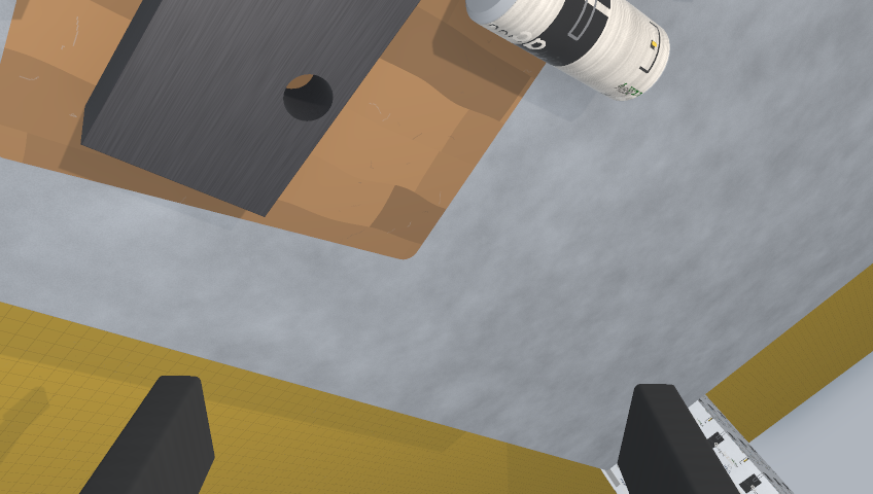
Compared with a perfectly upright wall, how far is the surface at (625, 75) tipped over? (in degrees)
about 70 degrees
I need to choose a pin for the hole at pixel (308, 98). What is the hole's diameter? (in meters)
about 0.026 m
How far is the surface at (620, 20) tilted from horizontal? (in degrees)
about 34 degrees
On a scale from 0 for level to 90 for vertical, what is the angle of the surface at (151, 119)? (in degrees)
about 0 degrees
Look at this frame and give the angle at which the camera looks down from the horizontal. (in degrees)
about 44 degrees
